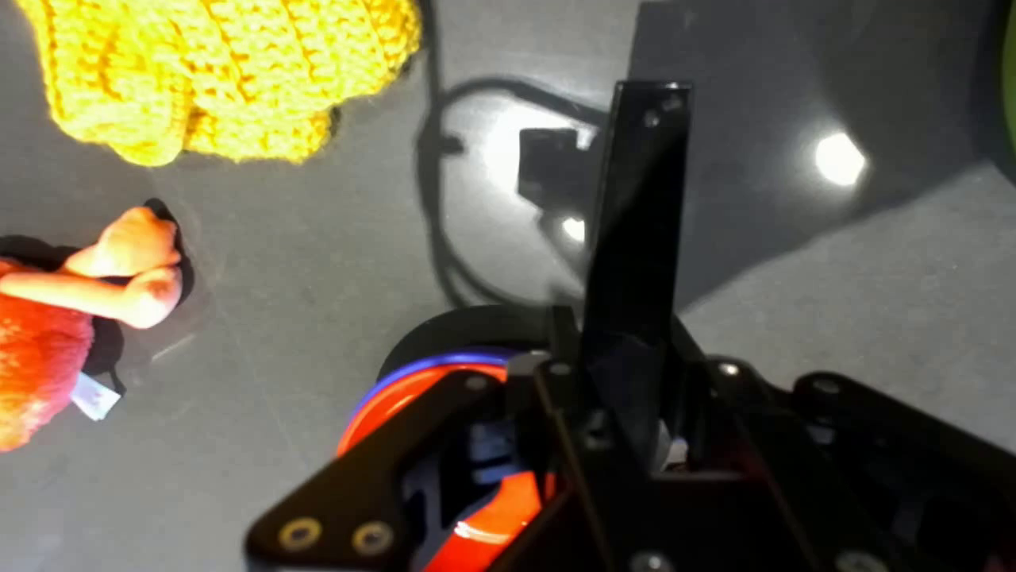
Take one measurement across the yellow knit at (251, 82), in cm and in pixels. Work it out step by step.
True size ~ 13.9 cm
Edges: (44, 82), (388, 82)
Size in the image = 388 - 44 = 344 px
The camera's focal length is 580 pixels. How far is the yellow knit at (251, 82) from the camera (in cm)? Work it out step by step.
Depth = focal length * true size / size in the image = 580 * 13.9 / 344 = 23.4 cm
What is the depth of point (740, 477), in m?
0.098
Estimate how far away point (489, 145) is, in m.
0.259
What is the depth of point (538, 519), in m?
0.089
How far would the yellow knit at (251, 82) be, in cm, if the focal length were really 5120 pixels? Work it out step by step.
Depth = focal length * true size / size in the image = 5120 * 13.9 / 344 = 206.9 cm
